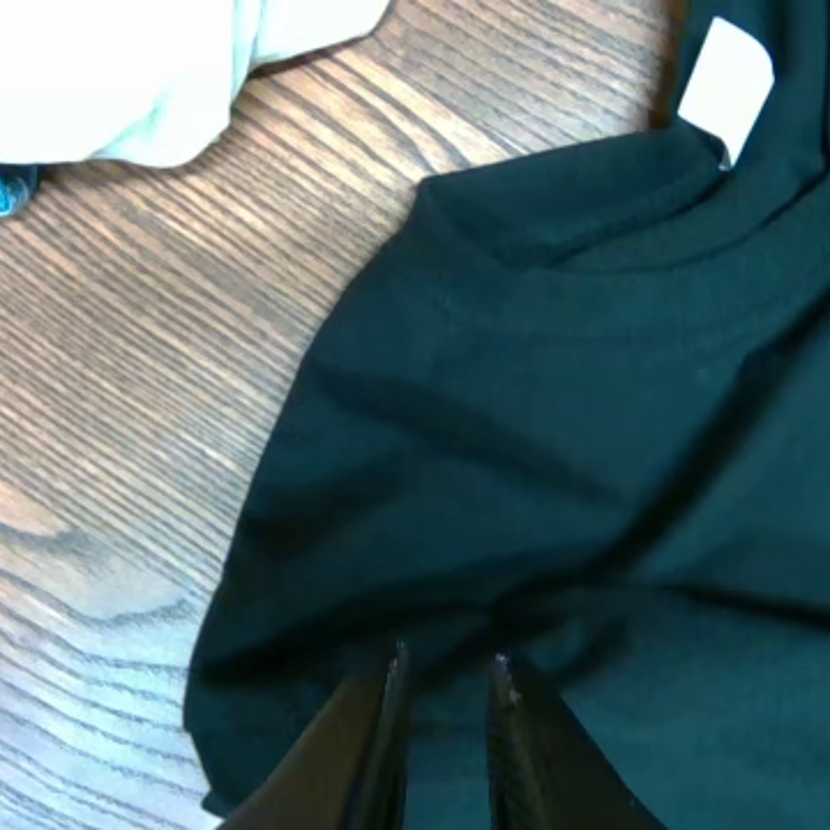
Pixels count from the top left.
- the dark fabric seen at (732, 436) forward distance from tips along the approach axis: 0.114m
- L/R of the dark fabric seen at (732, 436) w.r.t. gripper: right
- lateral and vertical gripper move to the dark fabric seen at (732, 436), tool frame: right 0.078m, down 0.024m
